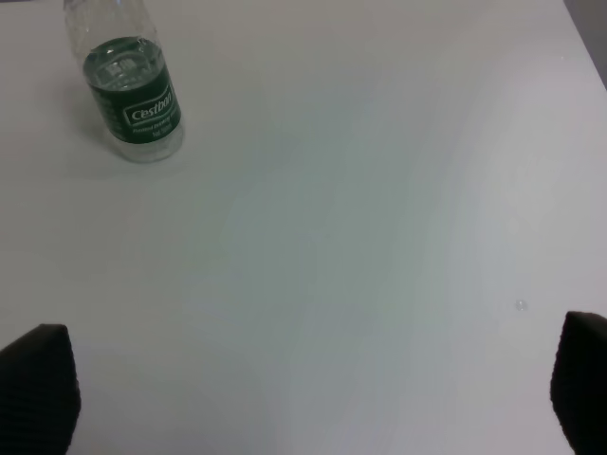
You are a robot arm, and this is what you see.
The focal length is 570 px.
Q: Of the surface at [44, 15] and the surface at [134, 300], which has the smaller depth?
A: The surface at [134, 300]
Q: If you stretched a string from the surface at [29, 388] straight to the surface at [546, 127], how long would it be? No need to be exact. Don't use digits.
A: Forty-eight centimetres
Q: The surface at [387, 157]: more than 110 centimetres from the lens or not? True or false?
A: False
